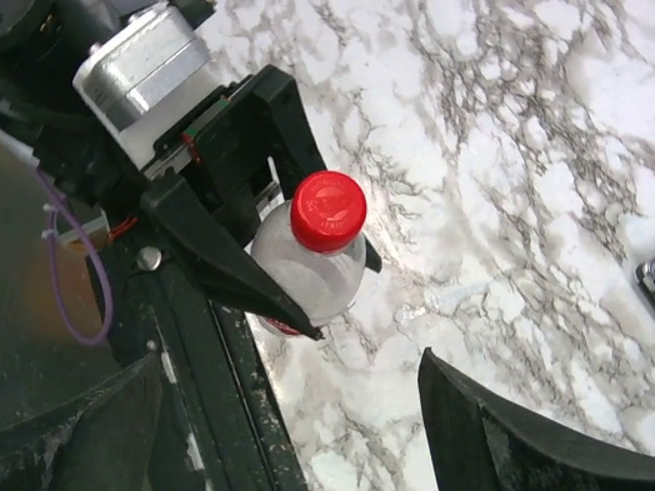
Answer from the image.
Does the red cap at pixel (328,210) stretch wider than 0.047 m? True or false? false
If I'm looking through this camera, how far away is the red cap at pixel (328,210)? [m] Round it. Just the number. 0.20
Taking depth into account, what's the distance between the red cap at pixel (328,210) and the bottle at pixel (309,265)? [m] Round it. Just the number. 0.05
